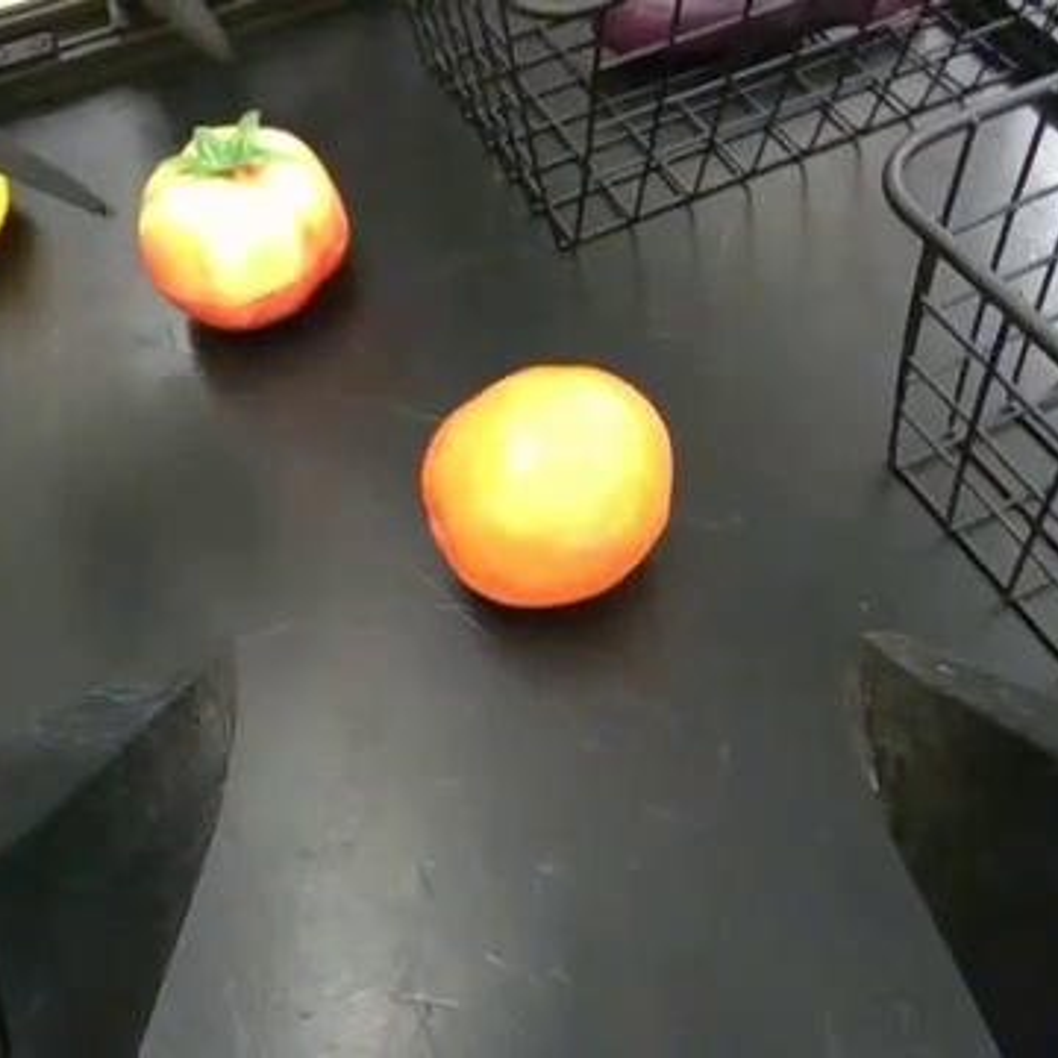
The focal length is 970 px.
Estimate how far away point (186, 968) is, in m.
0.271
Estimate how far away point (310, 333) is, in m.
0.400
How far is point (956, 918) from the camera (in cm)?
8.9
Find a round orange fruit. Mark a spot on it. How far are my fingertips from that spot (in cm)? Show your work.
Where the fingertips would meet: at (567, 686), depth ≈ 10.9 cm
Round orange fruit: at (548, 486), depth ≈ 27.2 cm
Ahead = object depth - fingertip depth = 27.2 - 10.9 = 16.3 cm
Right of the fingertips ≈ 1.0 cm
Down from the fingertips ≈ -2.9 cm
Total distance = √(ahead² + right² + down²) = √(16.3² + 1.0² + (-2.9)²) = 16.6 cm
